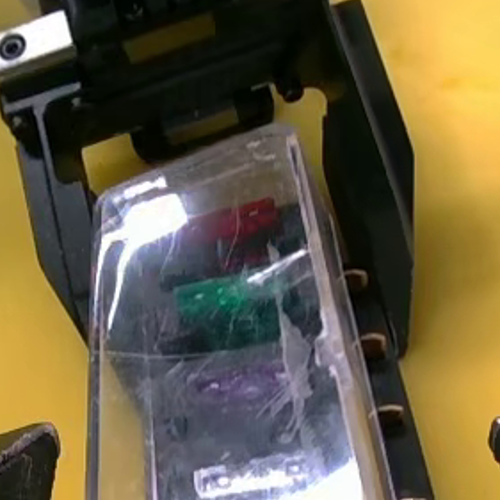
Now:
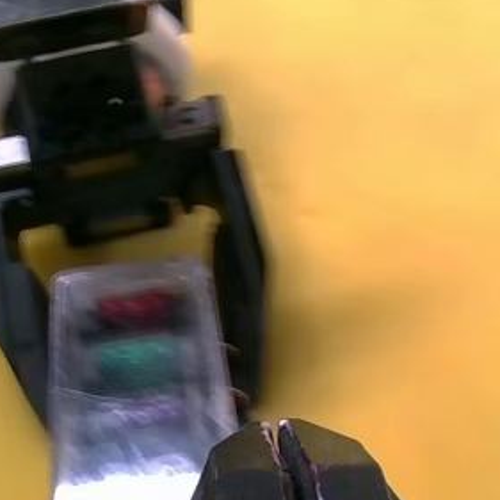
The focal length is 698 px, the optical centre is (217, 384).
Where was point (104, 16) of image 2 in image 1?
out of view
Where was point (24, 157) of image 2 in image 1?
[66, 39]
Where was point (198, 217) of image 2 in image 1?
[306, 106]
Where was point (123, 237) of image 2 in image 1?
[209, 143]
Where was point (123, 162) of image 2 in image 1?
[198, 35]
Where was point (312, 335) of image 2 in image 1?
[473, 250]
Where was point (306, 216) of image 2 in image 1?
[452, 87]
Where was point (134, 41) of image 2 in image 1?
out of view
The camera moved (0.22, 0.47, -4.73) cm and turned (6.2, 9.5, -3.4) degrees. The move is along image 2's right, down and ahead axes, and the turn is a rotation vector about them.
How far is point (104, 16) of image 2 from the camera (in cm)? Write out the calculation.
Match in image 1: out of view, so can't triangulate
Depth ≈ 14.5 cm
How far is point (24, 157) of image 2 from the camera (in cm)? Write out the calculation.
Match in image 1: (66, 39)
Lens distortion: too large to triangulate
Depth ≈ 19.1 cm
